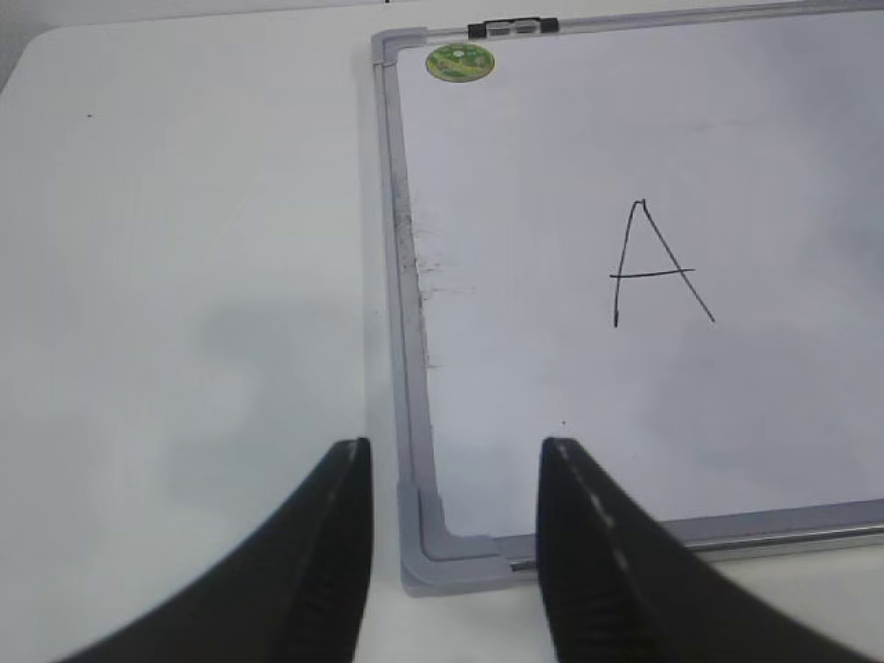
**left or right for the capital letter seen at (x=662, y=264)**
right

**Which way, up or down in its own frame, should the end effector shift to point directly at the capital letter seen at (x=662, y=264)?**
down

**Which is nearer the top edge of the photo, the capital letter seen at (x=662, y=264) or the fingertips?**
the capital letter seen at (x=662, y=264)

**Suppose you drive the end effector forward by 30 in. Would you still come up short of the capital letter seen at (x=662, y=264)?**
no

